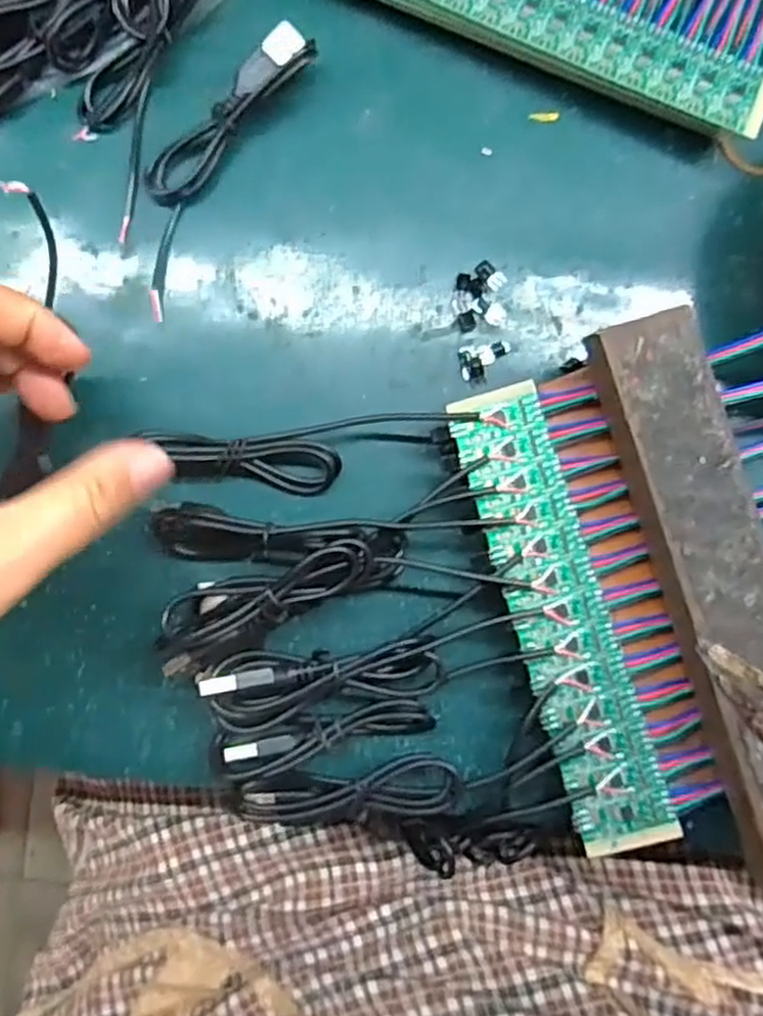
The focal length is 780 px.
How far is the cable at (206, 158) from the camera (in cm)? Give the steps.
Endpoints: (313, 39), (153, 315)
Physical size ≈ 12.6 cm
Size in the image = √((313 − 153)² + (315 − 39)²) = 319 px
Depth = focal length × physical size / size in the image = 780 × 12.6 / 319 = 30.8 cm
